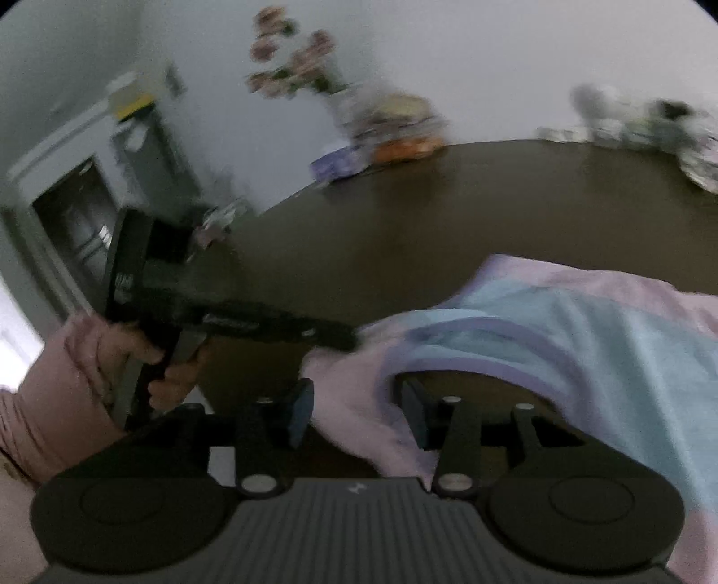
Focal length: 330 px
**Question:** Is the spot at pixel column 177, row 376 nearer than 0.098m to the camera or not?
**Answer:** No.

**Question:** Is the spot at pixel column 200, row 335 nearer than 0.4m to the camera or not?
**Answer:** Yes.

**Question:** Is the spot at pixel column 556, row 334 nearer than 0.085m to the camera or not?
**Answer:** No.

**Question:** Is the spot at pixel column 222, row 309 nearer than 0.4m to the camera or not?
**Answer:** Yes.

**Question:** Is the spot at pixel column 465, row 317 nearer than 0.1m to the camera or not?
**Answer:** No.

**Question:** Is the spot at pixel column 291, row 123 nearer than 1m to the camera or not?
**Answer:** No.

